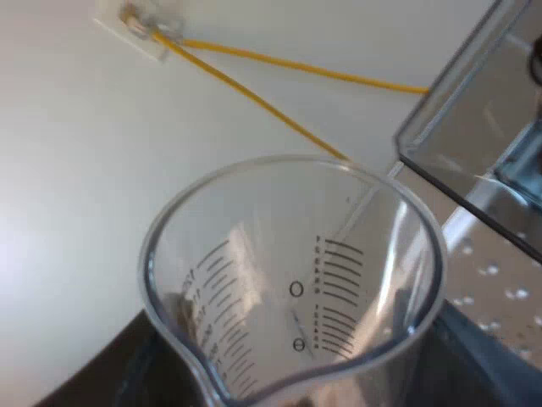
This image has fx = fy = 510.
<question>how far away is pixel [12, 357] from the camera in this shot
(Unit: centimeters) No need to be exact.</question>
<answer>96cm</answer>
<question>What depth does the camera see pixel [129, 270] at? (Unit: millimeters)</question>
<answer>957mm</answer>
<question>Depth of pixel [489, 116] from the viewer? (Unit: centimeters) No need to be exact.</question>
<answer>20cm</answer>
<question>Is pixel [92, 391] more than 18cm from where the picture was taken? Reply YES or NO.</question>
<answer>NO</answer>
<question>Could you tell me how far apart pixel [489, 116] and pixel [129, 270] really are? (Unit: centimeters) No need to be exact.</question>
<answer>85cm</answer>
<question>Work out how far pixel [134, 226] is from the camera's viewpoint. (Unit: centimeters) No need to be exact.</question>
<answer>92cm</answer>
